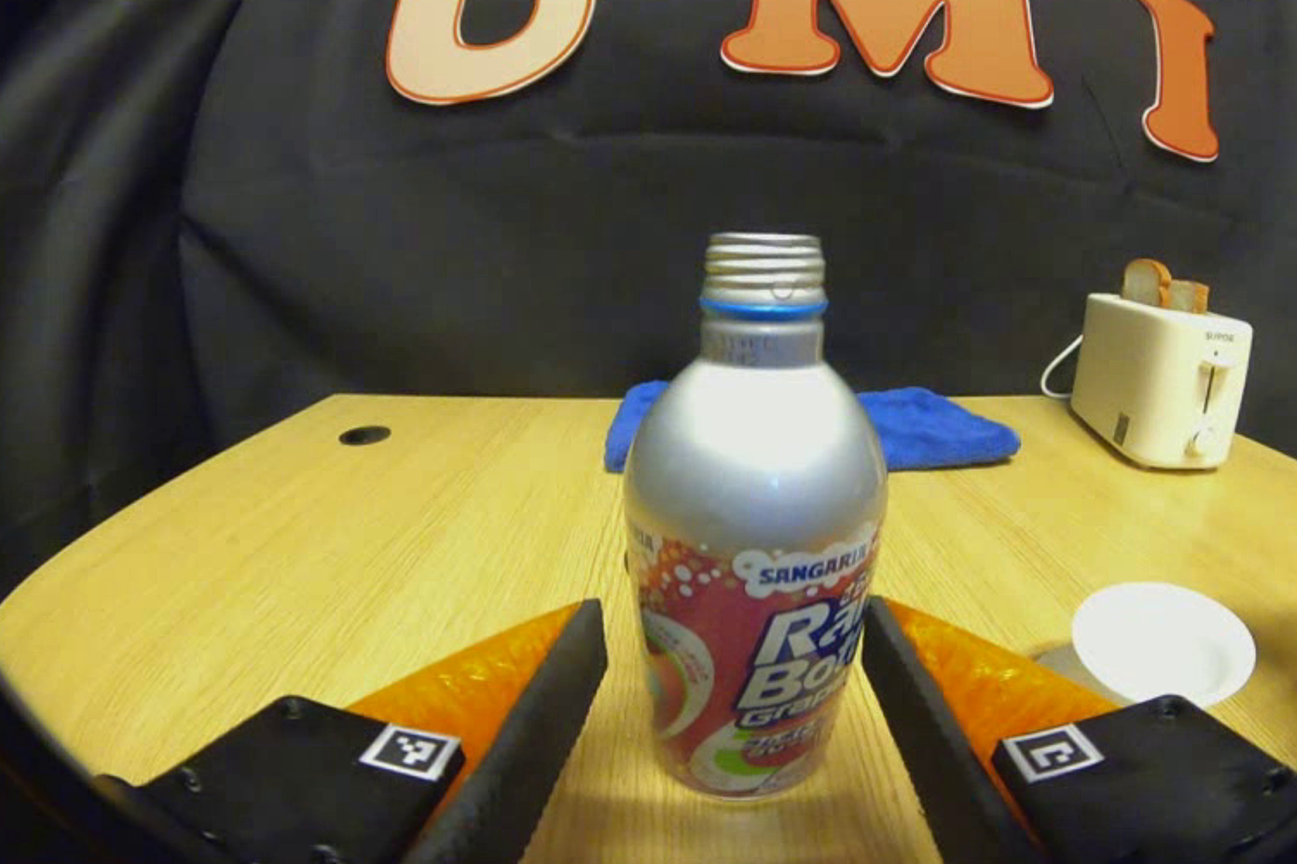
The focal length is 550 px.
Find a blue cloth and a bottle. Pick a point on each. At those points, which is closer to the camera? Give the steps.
Blue cloth: at (933, 437), depth ≈ 44.8 cm
Bottle: at (758, 454), depth ≈ 10.6 cm
Compare the depths: 10.6 < 44.8
Closer: bottle
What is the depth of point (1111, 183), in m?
0.50
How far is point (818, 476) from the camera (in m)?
0.10
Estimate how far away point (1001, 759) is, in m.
0.06
